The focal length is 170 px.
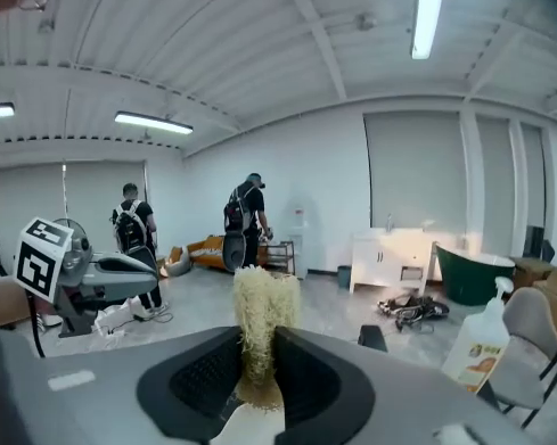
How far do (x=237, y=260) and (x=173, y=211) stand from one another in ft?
9.447

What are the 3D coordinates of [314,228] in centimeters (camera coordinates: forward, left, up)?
(279.1, -59.6, -8.8)

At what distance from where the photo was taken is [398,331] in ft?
4.193

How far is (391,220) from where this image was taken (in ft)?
7.228

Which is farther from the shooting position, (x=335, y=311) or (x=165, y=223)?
(x=165, y=223)

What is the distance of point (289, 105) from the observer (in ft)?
8.172

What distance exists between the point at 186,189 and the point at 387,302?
4655 millimetres

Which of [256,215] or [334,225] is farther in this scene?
[334,225]

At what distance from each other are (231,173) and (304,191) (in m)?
1.572

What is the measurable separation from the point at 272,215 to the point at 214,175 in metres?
1.666

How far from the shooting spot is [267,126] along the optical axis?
2911 millimetres

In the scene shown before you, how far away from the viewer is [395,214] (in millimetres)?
2277

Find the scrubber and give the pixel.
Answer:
[261, 312]

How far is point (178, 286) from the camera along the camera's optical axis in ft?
8.283

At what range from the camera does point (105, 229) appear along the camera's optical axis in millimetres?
2509

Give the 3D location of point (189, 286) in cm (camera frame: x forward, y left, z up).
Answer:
(253.9, 150.3, -107.0)

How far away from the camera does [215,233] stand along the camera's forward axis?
3.816 metres

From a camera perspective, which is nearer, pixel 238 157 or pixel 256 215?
pixel 256 215
